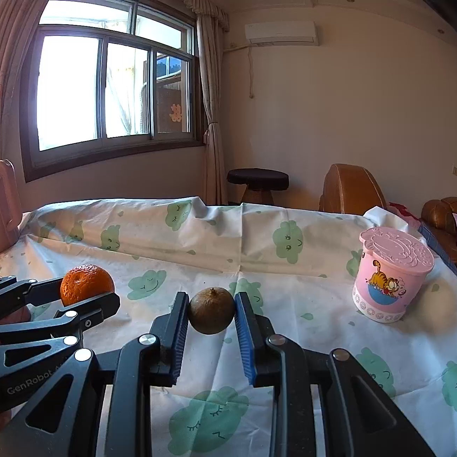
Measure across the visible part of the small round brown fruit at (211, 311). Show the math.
Physical span ≈ 2.5 cm
Endpoints: (211, 287), (211, 334)
Span in the image = 334 - 287 = 47 px
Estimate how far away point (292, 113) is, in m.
1.845
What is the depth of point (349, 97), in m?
1.443
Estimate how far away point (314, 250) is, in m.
0.274
